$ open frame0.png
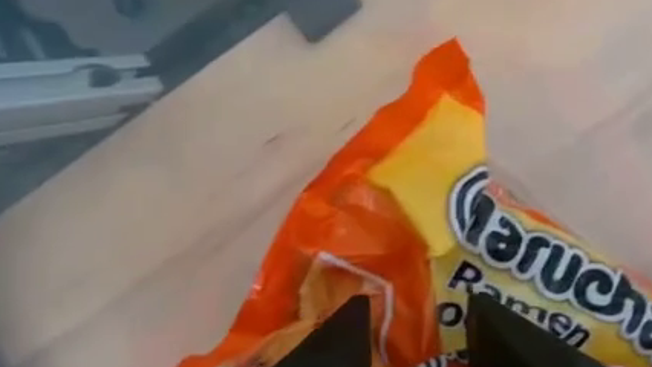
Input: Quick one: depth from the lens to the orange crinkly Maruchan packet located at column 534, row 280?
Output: I'd say 10.1 cm.
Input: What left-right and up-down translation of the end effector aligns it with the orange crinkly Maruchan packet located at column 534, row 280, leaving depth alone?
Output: Slide 2.2 cm right and 1.0 cm up.
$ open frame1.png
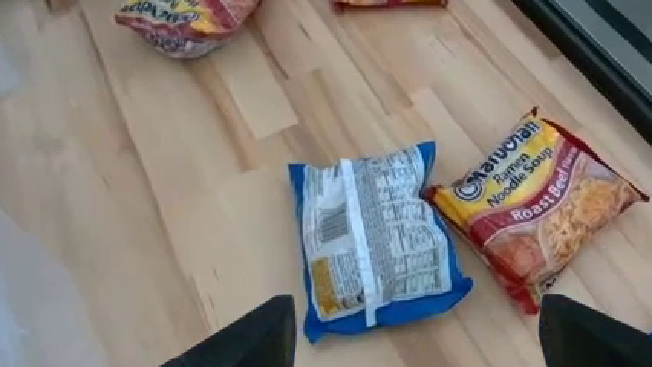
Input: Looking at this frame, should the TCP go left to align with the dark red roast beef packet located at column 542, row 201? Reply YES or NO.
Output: NO
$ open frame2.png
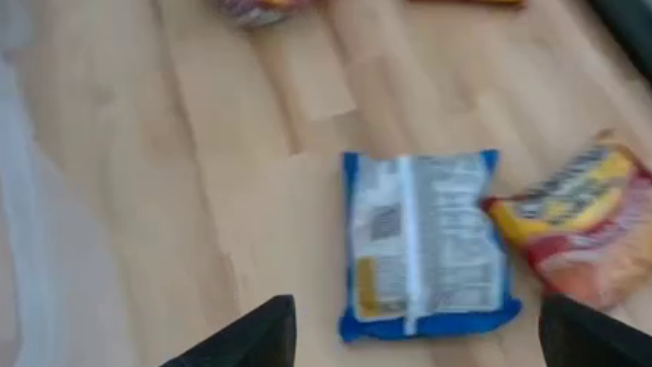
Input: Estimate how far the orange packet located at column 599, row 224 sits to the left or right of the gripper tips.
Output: Something like 14.1 cm right.
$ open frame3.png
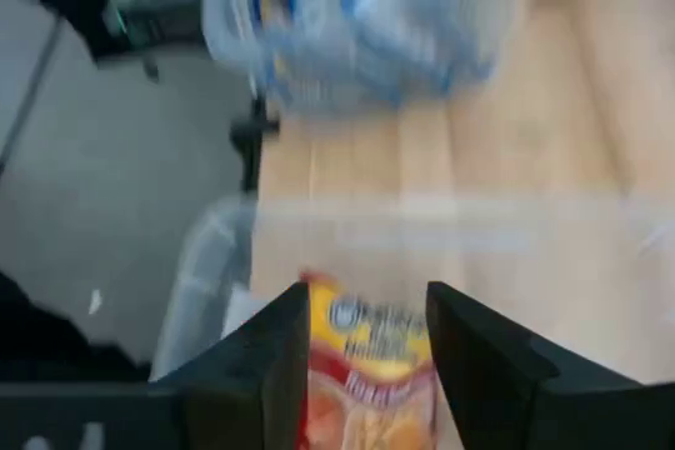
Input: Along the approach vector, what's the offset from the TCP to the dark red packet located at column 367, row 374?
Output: 8.3 cm ahead.
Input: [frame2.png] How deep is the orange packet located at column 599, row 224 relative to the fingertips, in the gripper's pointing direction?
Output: 22.3 cm or so.
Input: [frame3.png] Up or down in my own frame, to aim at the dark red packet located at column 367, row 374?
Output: Down, as the camera sees it.
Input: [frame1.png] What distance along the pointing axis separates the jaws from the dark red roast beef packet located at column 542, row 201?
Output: 24.7 cm or so.
